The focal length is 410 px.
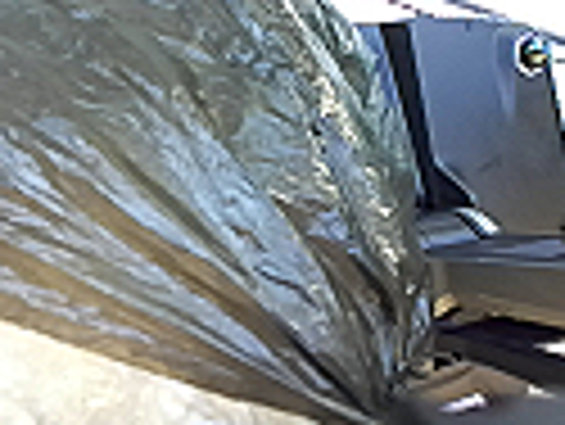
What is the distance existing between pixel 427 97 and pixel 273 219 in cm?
43.1

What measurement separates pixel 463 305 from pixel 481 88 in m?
0.360

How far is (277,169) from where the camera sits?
14.9 centimetres

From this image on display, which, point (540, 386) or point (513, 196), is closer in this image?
point (540, 386)

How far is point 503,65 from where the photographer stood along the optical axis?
54.5 centimetres

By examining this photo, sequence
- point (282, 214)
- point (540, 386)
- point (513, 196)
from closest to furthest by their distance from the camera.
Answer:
1. point (282, 214)
2. point (540, 386)
3. point (513, 196)

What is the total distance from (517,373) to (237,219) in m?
0.211

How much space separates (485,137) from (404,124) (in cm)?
11.2

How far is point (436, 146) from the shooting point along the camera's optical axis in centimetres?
50.2

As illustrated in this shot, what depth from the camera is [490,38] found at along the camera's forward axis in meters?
0.543

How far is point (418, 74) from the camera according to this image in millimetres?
505

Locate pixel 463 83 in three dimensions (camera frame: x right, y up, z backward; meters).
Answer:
(0.229, 0.164, -0.524)

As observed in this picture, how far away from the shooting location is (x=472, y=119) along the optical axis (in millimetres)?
523

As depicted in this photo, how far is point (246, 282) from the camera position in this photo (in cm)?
13.4

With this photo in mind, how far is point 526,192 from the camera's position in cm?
54.2

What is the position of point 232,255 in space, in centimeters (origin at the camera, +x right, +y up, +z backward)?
(-1.7, -1.4, -13.6)

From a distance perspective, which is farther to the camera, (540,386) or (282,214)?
(540,386)
